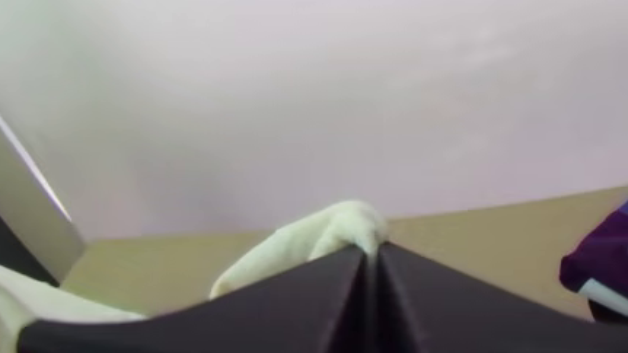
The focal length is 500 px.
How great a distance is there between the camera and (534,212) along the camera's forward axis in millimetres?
451

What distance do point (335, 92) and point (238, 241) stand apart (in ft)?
0.764

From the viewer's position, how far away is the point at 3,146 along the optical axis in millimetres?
1144

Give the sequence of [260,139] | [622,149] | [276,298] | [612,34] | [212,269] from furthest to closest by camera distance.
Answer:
[260,139] > [212,269] > [622,149] > [612,34] > [276,298]

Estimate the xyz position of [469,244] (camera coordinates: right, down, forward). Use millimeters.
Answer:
(149, 68, 465)

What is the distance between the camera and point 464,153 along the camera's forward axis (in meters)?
0.608

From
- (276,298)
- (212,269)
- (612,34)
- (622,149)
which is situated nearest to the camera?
(276,298)

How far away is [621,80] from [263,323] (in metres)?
0.542

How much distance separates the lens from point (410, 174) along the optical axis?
66.5cm

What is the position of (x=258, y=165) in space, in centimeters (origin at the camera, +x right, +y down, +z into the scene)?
(-8.5, -1.6, 77.0)

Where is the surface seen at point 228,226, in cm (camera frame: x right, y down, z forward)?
(-15.9, 9.4, 91.3)

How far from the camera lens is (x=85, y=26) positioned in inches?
28.49

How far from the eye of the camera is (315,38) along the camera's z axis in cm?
58.3

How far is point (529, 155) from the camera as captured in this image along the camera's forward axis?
0.570 metres

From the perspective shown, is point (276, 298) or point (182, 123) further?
point (182, 123)

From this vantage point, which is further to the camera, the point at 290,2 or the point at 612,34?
the point at 290,2

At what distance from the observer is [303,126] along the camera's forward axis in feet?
2.233

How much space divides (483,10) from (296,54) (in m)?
0.236

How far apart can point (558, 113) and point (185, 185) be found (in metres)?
0.633

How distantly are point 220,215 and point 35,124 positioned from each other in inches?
19.45

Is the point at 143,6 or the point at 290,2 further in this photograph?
the point at 143,6

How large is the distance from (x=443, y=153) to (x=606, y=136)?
20.7 cm

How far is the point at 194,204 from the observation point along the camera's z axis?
0.910 meters
